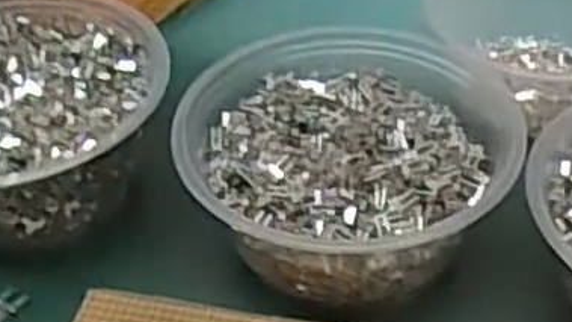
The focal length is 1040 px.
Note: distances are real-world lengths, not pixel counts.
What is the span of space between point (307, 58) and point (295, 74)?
1.2 centimetres

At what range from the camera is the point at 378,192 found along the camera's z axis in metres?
0.397

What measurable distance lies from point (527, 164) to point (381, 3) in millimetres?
203

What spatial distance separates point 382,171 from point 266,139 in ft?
0.167

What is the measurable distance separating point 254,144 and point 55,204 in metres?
0.083

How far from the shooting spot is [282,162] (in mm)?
409

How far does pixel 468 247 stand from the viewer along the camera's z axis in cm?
43.6

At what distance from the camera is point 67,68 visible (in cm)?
46.6

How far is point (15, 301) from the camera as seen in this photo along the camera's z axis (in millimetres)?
423

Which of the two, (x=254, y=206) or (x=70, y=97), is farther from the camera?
(x=70, y=97)

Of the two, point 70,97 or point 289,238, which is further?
point 70,97

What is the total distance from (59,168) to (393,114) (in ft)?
0.448

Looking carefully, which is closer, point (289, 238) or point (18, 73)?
point (289, 238)

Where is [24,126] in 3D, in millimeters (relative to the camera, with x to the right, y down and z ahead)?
(-105, -14, 423)

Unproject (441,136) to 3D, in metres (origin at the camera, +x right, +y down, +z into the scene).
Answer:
(0.063, -0.010, 0.421)

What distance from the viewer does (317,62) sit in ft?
1.486

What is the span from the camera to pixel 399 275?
1.274ft

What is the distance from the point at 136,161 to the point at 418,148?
4.93 inches

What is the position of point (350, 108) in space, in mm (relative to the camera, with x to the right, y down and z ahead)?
(27, -22, 433)

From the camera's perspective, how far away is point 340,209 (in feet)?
1.276

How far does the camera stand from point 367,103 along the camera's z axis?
1.430 feet
